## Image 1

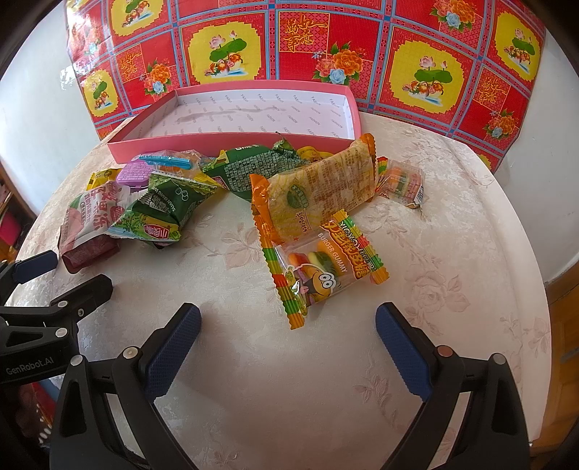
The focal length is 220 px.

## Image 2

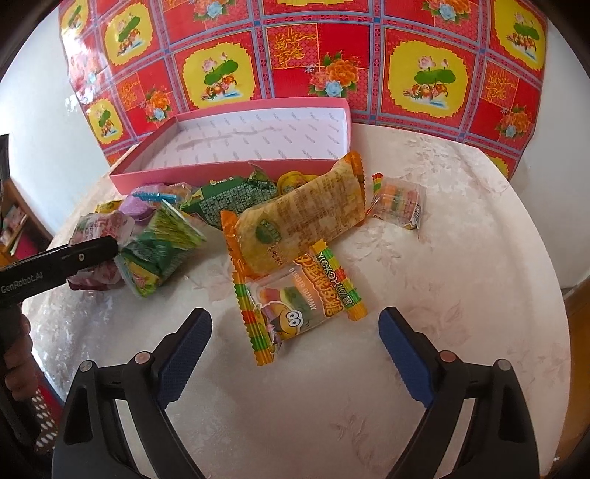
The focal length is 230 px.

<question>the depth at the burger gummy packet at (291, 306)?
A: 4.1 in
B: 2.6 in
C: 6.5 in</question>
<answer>A: 4.1 in</answer>
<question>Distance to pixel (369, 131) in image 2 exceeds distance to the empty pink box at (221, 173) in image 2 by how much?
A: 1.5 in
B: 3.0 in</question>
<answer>B: 3.0 in</answer>
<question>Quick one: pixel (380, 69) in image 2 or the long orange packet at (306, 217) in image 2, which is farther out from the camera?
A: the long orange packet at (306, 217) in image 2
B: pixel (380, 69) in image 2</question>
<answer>B: pixel (380, 69) in image 2</answer>
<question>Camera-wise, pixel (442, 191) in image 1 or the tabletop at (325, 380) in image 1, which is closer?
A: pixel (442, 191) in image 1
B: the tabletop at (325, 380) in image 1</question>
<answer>B: the tabletop at (325, 380) in image 1</answer>
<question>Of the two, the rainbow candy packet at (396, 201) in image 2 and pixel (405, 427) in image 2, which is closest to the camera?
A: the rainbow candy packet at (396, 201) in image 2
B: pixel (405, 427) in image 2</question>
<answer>B: pixel (405, 427) in image 2</answer>
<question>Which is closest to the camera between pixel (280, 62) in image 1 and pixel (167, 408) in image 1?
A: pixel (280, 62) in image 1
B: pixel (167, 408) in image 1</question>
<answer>B: pixel (167, 408) in image 1</answer>
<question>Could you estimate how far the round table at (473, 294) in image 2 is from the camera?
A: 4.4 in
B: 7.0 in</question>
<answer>A: 4.4 in</answer>
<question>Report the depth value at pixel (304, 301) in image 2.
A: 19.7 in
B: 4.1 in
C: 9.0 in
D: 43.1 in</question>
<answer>B: 4.1 in</answer>
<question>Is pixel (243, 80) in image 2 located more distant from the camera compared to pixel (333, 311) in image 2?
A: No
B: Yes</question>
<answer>B: Yes</answer>
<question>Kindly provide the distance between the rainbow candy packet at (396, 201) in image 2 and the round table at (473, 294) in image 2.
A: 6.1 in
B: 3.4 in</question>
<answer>B: 3.4 in</answer>
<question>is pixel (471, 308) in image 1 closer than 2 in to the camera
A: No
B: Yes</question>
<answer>A: No</answer>
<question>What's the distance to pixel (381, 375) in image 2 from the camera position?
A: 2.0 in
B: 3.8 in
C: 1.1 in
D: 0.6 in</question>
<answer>B: 3.8 in</answer>
